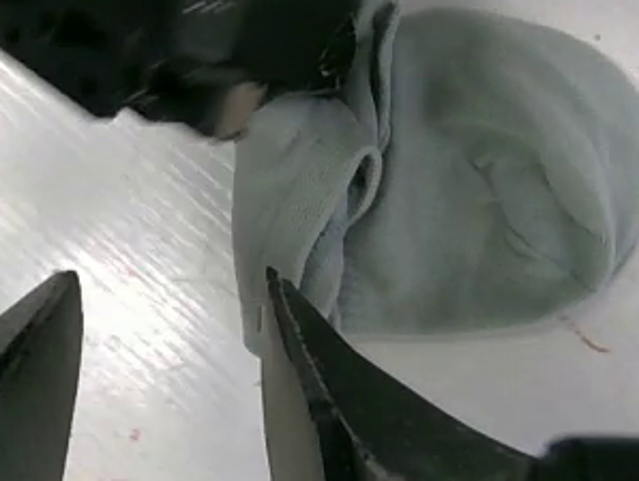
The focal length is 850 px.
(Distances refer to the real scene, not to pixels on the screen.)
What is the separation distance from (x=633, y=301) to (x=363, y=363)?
12.5 centimetres

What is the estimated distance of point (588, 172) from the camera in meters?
0.19

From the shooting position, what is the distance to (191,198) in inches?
8.71

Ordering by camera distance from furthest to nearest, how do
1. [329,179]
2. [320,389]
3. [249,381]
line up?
[249,381]
[329,179]
[320,389]

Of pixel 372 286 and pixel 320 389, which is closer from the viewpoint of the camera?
pixel 320 389

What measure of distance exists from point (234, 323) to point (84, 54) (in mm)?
112

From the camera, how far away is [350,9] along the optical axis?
0.614 feet

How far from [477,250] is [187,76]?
4.33 inches

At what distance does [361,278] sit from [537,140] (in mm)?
51

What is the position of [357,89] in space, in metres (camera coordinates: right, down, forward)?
(0.008, -0.036, 0.200)

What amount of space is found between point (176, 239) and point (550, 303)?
93mm

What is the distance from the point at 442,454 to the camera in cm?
7.8

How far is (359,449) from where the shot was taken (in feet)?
0.26

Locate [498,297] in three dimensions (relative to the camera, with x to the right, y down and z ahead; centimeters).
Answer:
(4.1, 1.3, 20.4)

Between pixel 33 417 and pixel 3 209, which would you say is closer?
pixel 33 417

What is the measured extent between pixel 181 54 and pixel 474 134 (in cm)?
10.8

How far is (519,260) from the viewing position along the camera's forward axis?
200mm

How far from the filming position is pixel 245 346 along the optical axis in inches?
8.67

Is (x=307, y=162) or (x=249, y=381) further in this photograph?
(x=249, y=381)

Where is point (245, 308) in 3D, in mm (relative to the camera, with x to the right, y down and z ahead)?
(-19, 17, 215)

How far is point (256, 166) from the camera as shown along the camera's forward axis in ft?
0.66

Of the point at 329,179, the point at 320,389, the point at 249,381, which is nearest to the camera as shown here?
the point at 320,389

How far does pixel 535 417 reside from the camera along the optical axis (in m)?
0.21
